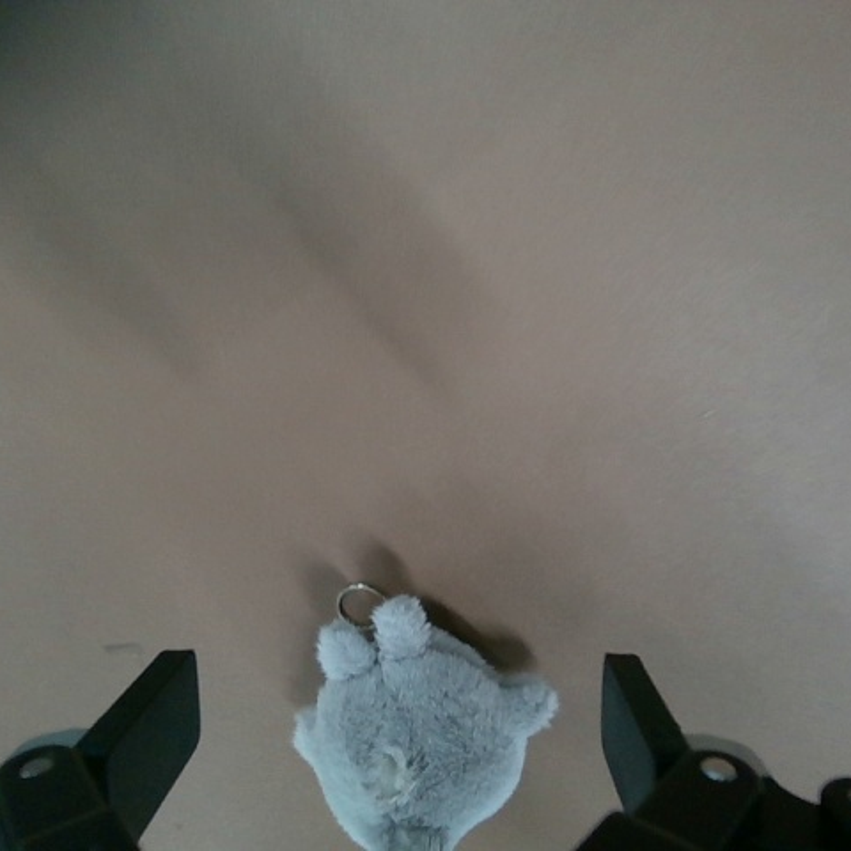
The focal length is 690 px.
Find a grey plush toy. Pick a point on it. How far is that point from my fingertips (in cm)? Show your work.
Where the fingertips would meet: pixel (400, 692), depth ≈ 16.4 cm
Grey plush toy: pixel (415, 731), depth ≈ 27.1 cm
Ahead = object depth - fingertip depth = 27.1 - 16.4 = 10.7 cm
Right of the fingertips ≈ -0.1 cm
Down from the fingertips ≈ 5.6 cm
Distance = sqrt(ahead^2 + right^2 + down^2) = sqrt(10.7^2 + (-0.1)^2 + 5.6^2) = 12.1 cm
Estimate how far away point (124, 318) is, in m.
0.279
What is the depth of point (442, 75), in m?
0.238
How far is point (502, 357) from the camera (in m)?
0.270
